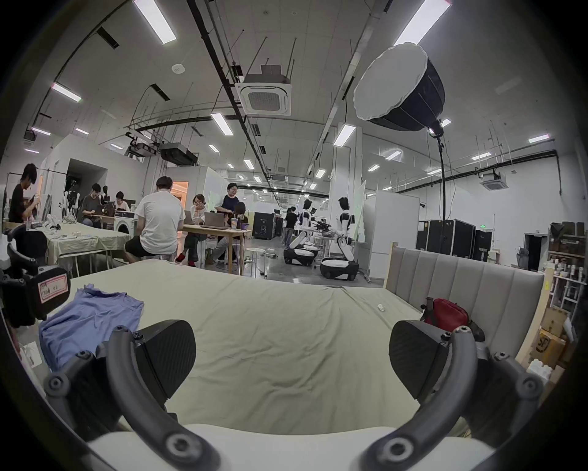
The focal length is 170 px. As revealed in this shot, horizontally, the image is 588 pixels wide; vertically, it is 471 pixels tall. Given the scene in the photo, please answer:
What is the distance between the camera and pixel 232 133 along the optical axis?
432.7 centimetres

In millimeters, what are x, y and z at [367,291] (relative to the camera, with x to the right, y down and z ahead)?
(525, 402, 1146)

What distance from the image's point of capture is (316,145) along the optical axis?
658.3 cm

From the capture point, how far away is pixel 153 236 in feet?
4.407

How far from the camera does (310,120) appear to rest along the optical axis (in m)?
5.597

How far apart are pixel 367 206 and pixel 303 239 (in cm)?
167.2

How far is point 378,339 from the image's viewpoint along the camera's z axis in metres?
0.567

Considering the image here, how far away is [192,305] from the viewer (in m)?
0.658

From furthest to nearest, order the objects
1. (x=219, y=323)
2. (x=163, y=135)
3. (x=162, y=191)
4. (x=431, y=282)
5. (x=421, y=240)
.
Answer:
(x=163, y=135) > (x=421, y=240) > (x=162, y=191) > (x=431, y=282) > (x=219, y=323)

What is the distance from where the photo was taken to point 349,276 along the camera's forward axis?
3.002 meters

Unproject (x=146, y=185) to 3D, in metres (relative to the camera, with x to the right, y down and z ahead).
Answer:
(-6.366, -2.189, 5.553)

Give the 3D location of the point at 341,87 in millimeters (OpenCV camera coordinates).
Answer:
(1106, -3459, 3023)

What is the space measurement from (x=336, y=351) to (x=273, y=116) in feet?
23.641

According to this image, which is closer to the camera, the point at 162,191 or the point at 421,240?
the point at 162,191

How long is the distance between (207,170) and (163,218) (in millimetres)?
6132

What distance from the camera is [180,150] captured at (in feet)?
16.911

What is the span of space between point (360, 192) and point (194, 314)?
405.5 centimetres

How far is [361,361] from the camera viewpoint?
443mm

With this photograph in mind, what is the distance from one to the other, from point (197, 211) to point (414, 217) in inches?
160.12

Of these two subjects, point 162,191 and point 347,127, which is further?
point 347,127

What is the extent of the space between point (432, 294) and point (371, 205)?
290.9 cm

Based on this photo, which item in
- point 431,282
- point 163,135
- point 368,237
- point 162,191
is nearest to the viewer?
point 431,282

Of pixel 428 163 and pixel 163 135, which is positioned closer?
pixel 163 135
